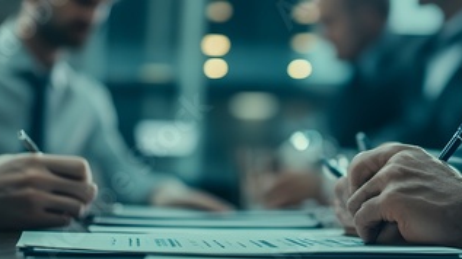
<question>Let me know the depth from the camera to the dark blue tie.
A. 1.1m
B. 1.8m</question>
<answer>B. 1.8m</answer>
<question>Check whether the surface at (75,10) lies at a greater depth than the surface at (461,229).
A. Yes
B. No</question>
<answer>A. Yes</answer>
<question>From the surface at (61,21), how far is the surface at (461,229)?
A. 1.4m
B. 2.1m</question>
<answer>A. 1.4m</answer>
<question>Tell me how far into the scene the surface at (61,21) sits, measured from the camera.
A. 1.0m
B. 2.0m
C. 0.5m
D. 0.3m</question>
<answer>B. 2.0m</answer>
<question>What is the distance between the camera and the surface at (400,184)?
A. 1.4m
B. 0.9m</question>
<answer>B. 0.9m</answer>
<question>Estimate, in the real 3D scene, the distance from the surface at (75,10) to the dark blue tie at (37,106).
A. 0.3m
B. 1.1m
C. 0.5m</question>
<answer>A. 0.3m</answer>
